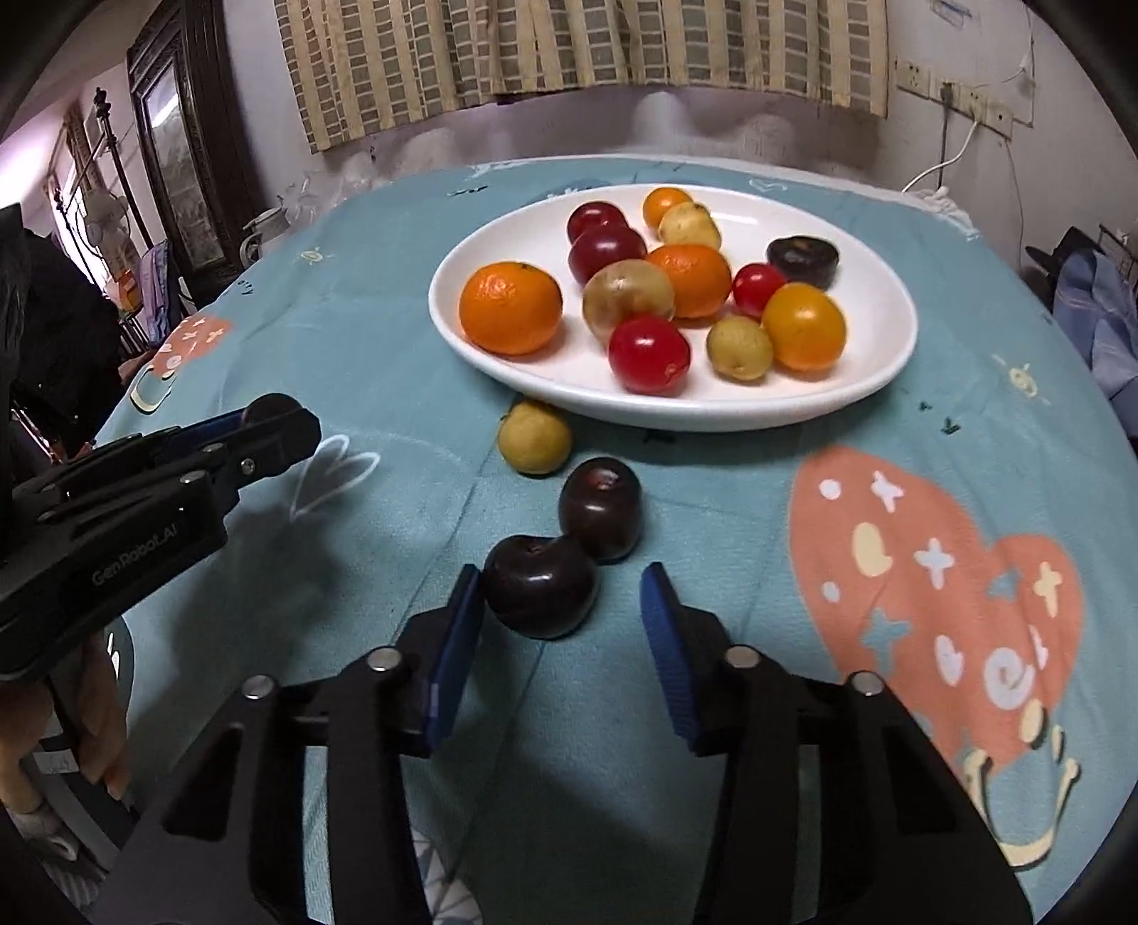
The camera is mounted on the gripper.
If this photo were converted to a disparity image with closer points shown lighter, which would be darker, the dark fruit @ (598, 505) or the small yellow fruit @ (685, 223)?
The small yellow fruit

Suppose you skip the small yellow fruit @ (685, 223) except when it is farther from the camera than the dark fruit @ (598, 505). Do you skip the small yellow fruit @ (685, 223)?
No

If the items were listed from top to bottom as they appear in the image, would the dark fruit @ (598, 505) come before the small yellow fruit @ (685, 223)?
No

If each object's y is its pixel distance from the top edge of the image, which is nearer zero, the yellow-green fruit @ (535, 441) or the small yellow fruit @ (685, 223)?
The small yellow fruit

